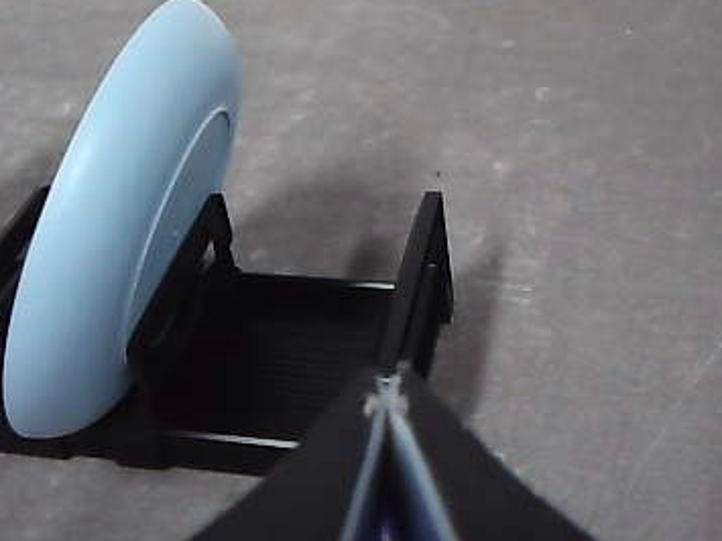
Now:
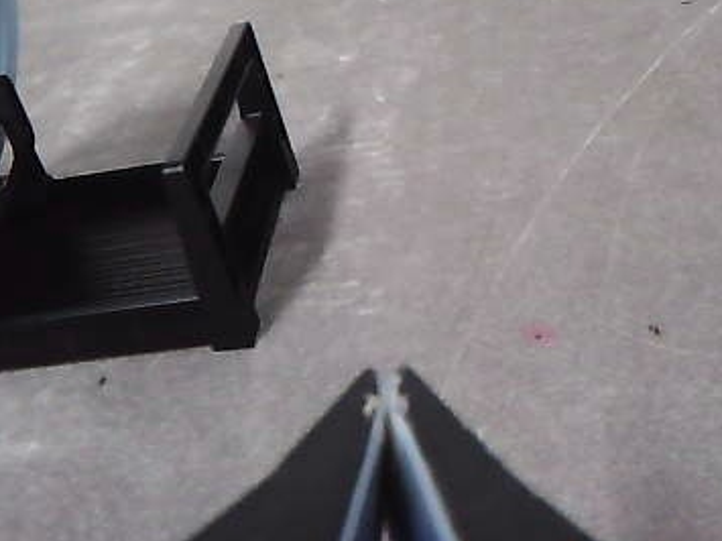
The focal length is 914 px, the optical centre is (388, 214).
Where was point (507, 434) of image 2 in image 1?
out of view
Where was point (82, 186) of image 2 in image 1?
[267, 283]
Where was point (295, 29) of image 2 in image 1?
[454, 114]
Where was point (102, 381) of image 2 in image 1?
hidden
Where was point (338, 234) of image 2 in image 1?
[488, 392]
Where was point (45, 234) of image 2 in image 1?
[229, 323]
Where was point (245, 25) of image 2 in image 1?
[439, 196]
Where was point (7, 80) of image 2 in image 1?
[221, 198]
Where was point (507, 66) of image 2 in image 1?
[655, 223]
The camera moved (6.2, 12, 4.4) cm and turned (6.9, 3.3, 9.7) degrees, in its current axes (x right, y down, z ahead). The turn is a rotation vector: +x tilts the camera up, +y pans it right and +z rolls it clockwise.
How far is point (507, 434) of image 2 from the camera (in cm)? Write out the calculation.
Match in image 1: out of view, so can't triangulate
Depth ≈ 27.6 cm
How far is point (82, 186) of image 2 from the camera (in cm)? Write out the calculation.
Match in image 1: (267, 283)
Lens distortion: small
Corrected for the turn = (267, 283) rotated by (-6.9, -3.3, -9.7) degrees = (234, 421)
Shift in y = 421 - 186 = 235 px
Pixels from centre = 421 - 214 = 207 px
Depth = (focal length × move down - pixels from centre × move ahead) / shift = (914 × 12 - 207 × 4.4) / 235 = (10968 - 910.8) / 235 = 10057.2 / 235 = 42.8 cm
